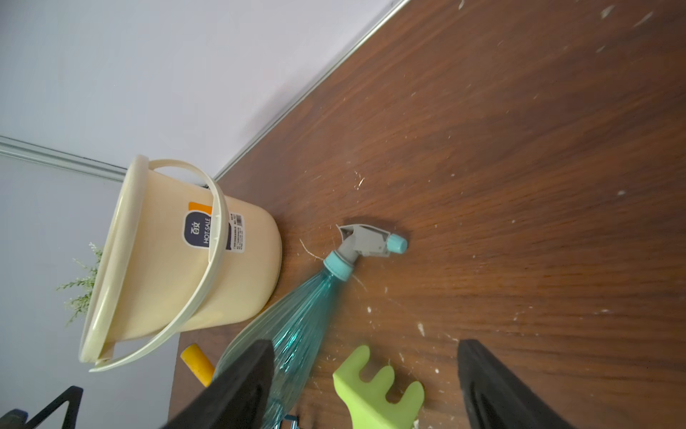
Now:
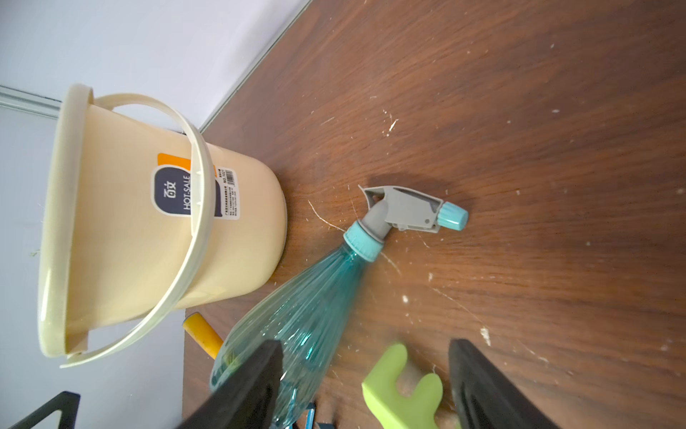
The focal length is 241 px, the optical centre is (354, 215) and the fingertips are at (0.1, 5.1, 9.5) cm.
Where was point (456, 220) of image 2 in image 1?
[398, 246]
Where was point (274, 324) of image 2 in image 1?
[266, 334]
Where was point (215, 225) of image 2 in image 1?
[225, 256]
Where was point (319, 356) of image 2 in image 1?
[302, 368]
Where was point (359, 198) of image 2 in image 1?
[338, 235]
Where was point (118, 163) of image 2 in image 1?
[162, 209]
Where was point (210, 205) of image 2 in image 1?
[224, 240]
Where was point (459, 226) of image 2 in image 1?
[401, 250]
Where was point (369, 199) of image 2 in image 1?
[343, 234]
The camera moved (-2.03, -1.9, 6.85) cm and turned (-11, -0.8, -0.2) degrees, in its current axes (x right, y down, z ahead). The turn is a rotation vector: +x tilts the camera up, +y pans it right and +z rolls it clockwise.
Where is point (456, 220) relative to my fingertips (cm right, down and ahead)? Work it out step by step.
Same point in image 1: (398, 246)
Lens distortion: small
Without the rotation = (398, 246) rotated by (11, 0.8, 0.2) degrees = (401, 200)
Shift in x = 401 - 456 = -55 px
Pixels from centre = 401 - 354 = 47 px
Depth = (focal length · move right - pixels from centre · move ahead) / shift = (241 · (-2.03) - 47 · 6.85) / (-55) = (-489.23 - 321.95) / (-55) = -811.18 / (-55) = 14.7 cm
Right of the camera = (x - centre x) · depth / focal length = (456 - 354) · 14.7 / 241 = 6.2 cm
Down from the camera = (y - centre y) · depth / focal length = (220 - 215) · 14.7 / 241 = 0.3 cm
Offset = (right, down, depth) - fingertips = (6.2, 0.3, 14.7) - (0.1, 5.1, 9.5) = (6.1, -4.8, 5.2) cm
Would the fingertips close on that exact spot? no
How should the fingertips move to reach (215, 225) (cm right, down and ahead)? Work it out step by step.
Same point in image 1: (225, 256)
Lens distortion: small
Without the rotation = (225, 256) rotated by (11, 0.8, 0.2) degrees = (231, 209)
Shift in x = 231 - 215 = 16 px
Pixels from centre = 231 - 354 = -123 px
Depth = (focal length · move right - pixels from centre · move ahead) / shift = (241 · (-2.03) - (-123) · 6.85) / 16 = (-489.23 - (-842.55)) / 16 = 353.32 / 16 = 22.1 cm
Right of the camera ≈ -12.9 cm
Down from the camera ≈ 0.9 cm
Offset = (right, down, depth) - fingertips = (-12.9, 0.9, 22.1) - (0.1, 5.1, 9.5) = (-13.0, -4.2, 12.6) cm
Would the fingertips close on that exact spot? no
